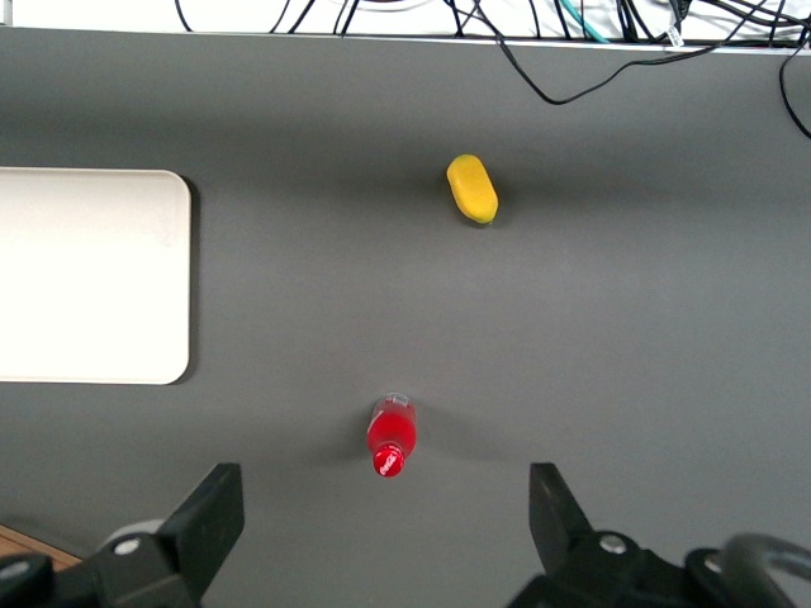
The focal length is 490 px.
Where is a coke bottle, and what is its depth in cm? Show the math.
Pixel: (390, 437)
Opposite edges: (366, 435), (416, 435)
Size in the image = 416 - 366 = 50 px
Actual size ≈ 5.1 cm
Distance = focal length · actual size / size in the image = 490 · 5.1 / 50 = 50.0 cm
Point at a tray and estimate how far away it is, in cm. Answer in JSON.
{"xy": [89, 272], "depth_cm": 60.7}
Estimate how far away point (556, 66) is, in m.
0.618
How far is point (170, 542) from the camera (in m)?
0.106
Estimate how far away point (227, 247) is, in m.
0.612
